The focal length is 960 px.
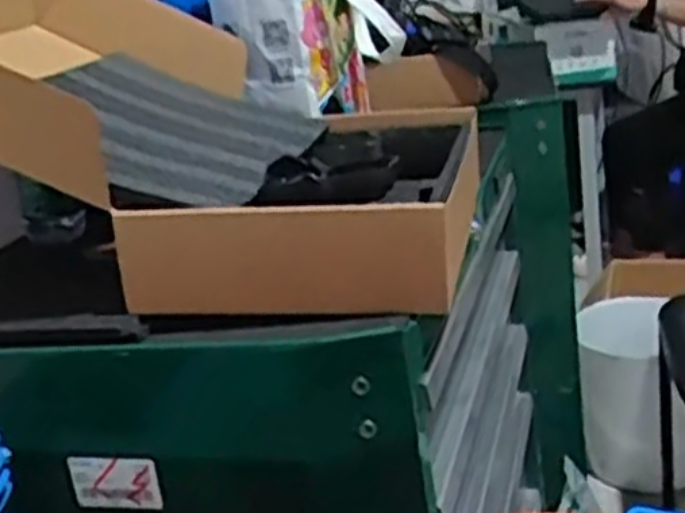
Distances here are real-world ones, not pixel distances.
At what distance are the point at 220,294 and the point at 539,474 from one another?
0.82m

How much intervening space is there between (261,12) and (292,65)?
0.233ft

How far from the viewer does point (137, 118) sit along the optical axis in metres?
0.91

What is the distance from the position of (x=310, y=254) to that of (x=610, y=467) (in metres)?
1.37

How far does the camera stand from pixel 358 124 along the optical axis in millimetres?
1061

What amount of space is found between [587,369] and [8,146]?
4.433 feet

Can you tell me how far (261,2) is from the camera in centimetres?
109.7

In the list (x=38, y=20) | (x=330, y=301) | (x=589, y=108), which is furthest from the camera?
(x=589, y=108)

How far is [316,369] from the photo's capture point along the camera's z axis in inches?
26.97

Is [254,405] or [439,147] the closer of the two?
[254,405]

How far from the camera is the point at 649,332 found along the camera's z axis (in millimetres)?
2037

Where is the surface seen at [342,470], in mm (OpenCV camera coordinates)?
(0, 169, 757)

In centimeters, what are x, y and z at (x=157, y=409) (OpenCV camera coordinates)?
(-14.9, 12.3, 77.7)

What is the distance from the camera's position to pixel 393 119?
1036 mm

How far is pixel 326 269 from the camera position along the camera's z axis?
0.76m

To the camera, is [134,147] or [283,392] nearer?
[283,392]

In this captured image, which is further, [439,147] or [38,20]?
[38,20]

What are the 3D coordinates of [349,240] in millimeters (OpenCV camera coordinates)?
(5, -12, 727)

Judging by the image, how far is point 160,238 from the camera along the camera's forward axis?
74.9cm

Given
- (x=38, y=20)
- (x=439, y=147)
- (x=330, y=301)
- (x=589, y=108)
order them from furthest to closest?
1. (x=589, y=108)
2. (x=38, y=20)
3. (x=439, y=147)
4. (x=330, y=301)

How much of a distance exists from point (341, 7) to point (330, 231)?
535 mm

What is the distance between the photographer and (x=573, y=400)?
185.7 centimetres

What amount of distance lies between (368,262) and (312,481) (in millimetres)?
187
